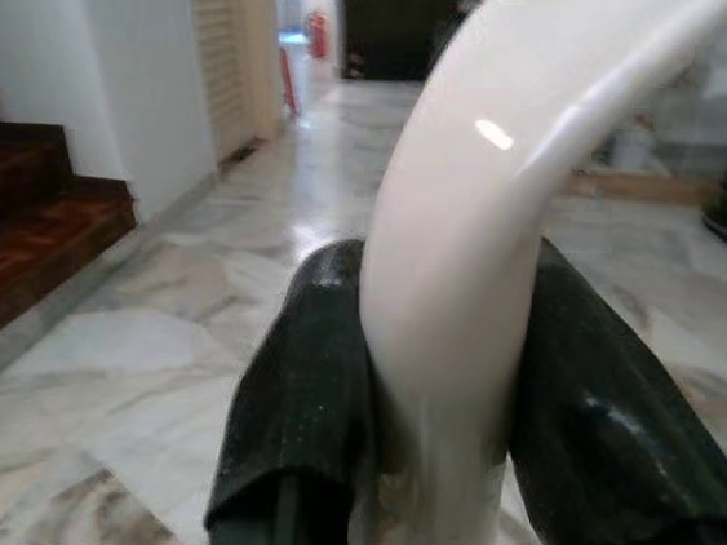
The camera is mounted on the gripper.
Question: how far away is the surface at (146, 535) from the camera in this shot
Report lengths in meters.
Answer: ~0.891m

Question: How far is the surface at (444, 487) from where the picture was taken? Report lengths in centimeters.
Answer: ~7.1cm

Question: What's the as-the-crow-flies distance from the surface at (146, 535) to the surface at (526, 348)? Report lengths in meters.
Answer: ~1.010m

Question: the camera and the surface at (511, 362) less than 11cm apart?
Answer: yes

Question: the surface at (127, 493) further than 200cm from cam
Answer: no

